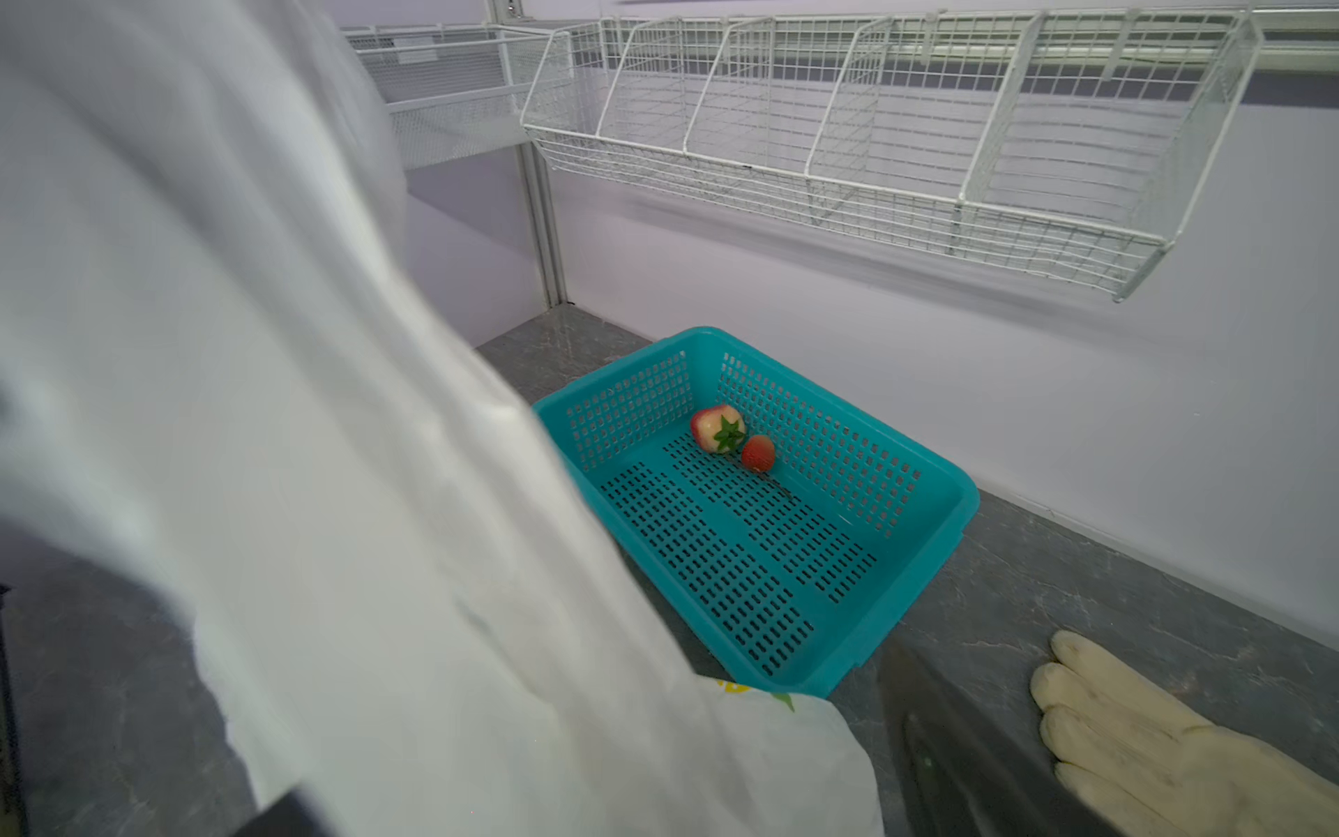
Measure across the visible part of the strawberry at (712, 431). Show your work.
Physical size ~ 5.8 cm
Edge pixels: (694, 438), (743, 422)
Size in the image = sqrt((743 - 694)**2 + (438 - 422)**2) = 52 px
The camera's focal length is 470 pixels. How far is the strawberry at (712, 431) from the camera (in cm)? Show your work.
Depth = focal length * physical size / size in the image = 470 * 5.8 / 52 = 52.4 cm
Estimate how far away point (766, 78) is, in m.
0.496
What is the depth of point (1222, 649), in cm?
39.6
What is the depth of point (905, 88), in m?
0.430
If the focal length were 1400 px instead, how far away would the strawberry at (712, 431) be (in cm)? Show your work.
Depth = focal length * physical size / size in the image = 1400 * 5.8 / 52 = 156.2 cm
